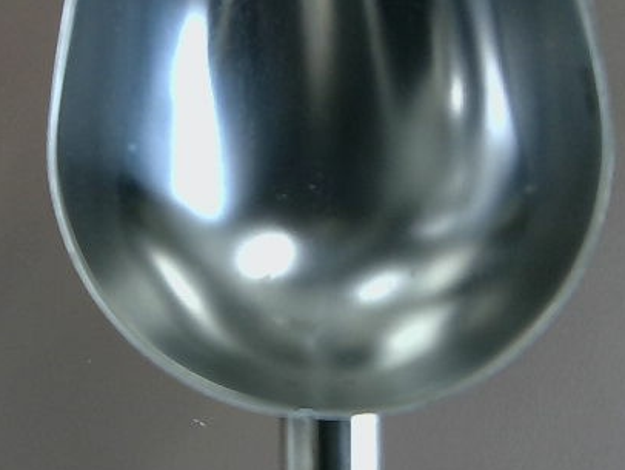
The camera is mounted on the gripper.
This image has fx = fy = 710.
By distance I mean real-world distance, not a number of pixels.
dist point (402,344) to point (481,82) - 2.1 in
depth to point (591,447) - 12.0 in
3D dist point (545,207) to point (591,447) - 8.0 in
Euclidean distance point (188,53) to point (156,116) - 0.5 in
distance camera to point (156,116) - 5.3 in
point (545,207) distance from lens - 5.5 in
